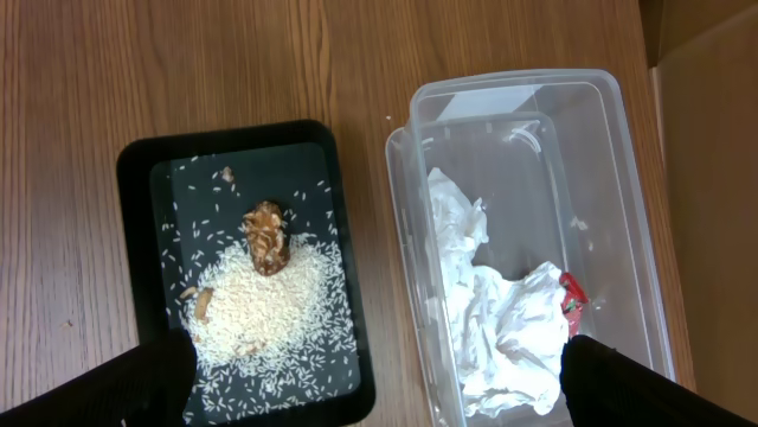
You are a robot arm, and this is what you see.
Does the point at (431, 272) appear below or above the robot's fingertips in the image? The point at (431, 272) appears above the robot's fingertips in the image.
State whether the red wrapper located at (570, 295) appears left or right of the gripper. For the red wrapper located at (570, 295), it's right.
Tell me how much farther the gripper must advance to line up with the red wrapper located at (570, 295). 22.1 centimeters ahead.
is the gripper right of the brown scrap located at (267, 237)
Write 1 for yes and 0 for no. 1
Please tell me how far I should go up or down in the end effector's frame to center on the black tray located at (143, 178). Shift 5.3 centimeters down.
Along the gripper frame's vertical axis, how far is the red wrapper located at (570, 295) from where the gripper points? Shift 15.6 centimeters down.
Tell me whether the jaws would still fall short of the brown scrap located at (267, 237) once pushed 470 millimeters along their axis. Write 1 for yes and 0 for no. 0
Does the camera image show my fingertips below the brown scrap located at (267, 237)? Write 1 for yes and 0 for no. 1.
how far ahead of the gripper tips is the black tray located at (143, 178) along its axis Approximately 26.1 centimeters.
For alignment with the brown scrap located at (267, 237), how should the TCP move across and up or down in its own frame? Shift 10.5 centimeters left and 10.3 centimeters down.
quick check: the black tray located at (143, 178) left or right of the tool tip I'm going with left.
